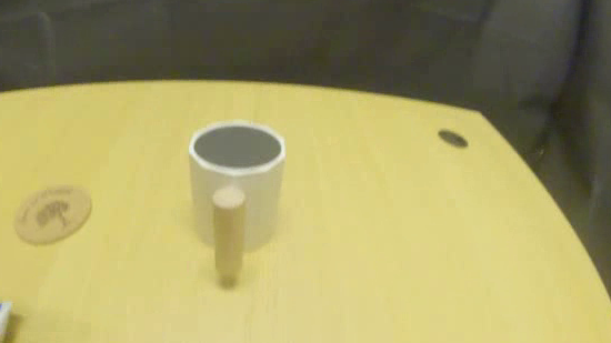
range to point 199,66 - 0.762 m
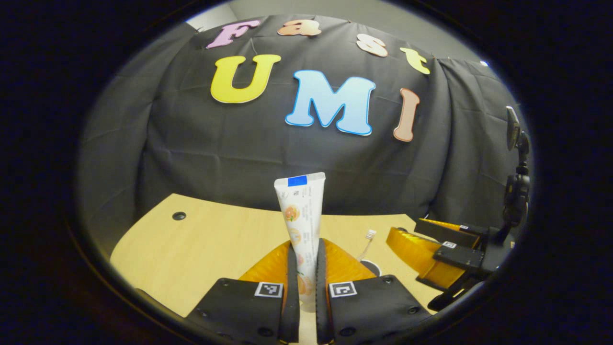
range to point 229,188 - 0.695 m
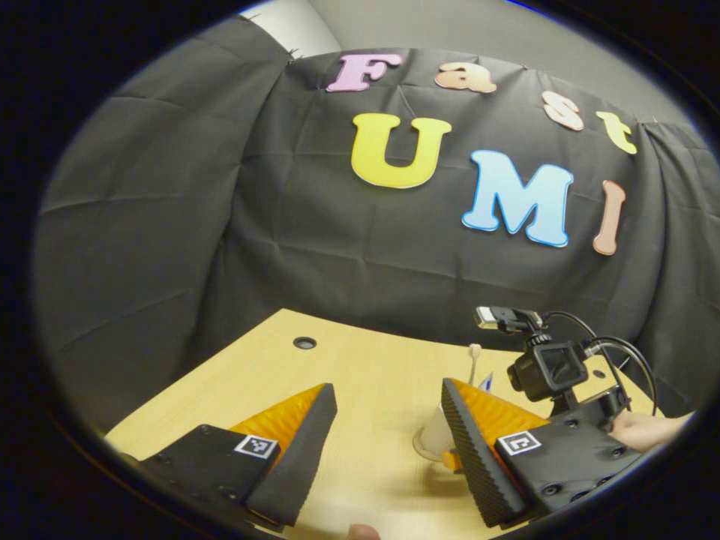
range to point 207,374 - 0.353 m
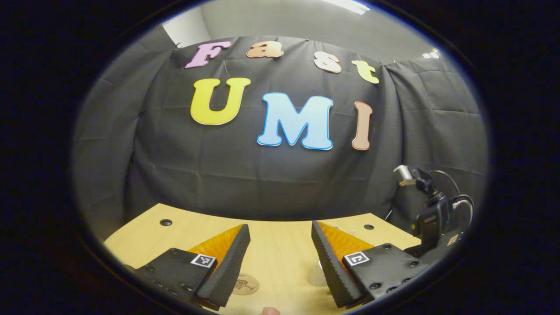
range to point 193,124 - 0.664 m
